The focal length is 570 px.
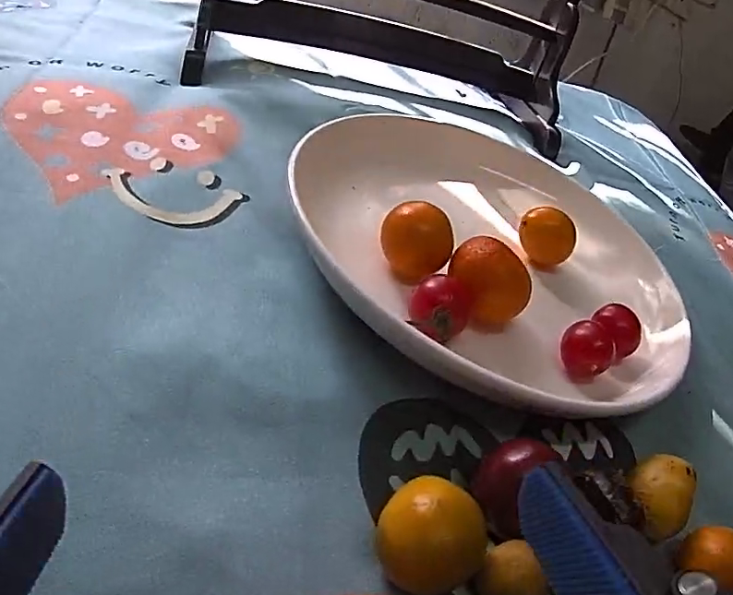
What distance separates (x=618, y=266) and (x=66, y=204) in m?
0.351

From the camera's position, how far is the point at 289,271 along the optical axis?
280 millimetres

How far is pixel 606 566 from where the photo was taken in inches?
3.06

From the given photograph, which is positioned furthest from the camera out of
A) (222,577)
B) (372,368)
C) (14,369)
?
(372,368)

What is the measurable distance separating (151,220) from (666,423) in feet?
0.995

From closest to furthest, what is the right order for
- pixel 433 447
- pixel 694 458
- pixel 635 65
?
pixel 433 447, pixel 694 458, pixel 635 65

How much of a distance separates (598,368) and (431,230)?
0.360 feet

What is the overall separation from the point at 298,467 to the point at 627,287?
267mm

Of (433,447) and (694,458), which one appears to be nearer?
(433,447)

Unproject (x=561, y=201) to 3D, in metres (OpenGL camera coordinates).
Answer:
(0.148, 0.072, -0.407)

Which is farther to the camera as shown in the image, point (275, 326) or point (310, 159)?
point (310, 159)

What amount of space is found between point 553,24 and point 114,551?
58.1 cm

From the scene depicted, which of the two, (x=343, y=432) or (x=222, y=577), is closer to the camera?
(x=222, y=577)

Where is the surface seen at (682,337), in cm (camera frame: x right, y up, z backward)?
(18.7, -2.2, -29.6)

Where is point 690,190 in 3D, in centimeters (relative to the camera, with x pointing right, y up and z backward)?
(38.0, 12.3, -57.5)

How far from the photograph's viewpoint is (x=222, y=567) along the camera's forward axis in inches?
6.50

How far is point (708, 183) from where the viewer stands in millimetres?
1131

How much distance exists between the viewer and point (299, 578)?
6.75 inches

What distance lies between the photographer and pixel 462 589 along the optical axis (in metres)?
0.188

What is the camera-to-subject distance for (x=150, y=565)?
0.157 metres

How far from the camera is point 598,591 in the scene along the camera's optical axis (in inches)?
3.07

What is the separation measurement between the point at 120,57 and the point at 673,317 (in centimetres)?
45.4

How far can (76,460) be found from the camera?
0.171 meters
